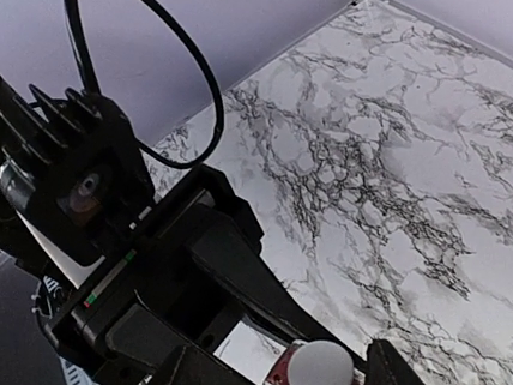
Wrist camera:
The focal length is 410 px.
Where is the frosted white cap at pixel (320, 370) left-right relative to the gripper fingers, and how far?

right 1 centimeter

